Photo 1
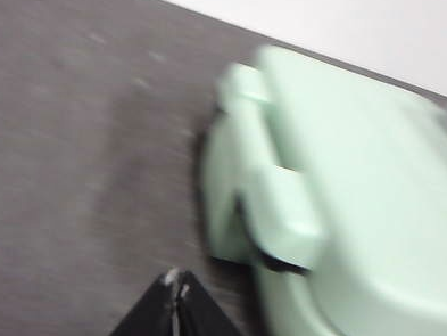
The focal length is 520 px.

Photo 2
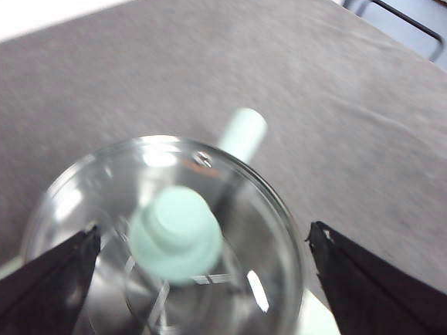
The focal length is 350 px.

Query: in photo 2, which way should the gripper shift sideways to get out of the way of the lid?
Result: right
